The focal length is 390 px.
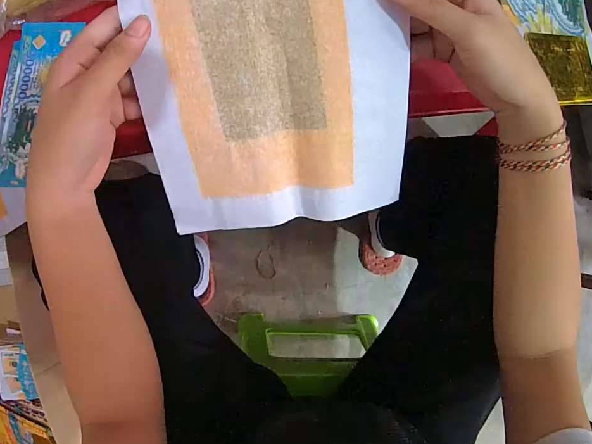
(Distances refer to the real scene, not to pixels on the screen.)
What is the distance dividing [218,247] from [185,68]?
577mm

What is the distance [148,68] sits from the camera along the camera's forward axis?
219mm

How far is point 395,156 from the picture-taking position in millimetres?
282

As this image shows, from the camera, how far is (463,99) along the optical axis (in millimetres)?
336

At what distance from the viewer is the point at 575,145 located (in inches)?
30.30

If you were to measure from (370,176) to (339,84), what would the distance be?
76 millimetres

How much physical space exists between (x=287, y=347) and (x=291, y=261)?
0.589ft

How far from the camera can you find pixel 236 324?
0.768 metres

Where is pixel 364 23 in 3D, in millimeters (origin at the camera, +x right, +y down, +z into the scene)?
(45, -123, 220)

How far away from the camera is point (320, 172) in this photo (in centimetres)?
27.6

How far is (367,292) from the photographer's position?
0.778 meters

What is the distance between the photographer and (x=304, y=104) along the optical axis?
249mm

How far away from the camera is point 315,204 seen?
29.2 cm

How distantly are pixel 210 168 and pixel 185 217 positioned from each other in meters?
0.051

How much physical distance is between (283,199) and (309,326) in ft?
1.831

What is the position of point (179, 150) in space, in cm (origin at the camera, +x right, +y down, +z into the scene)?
(-8.0, -5.0, 25.8)

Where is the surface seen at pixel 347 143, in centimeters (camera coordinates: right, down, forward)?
(3.6, -5.4, 26.3)
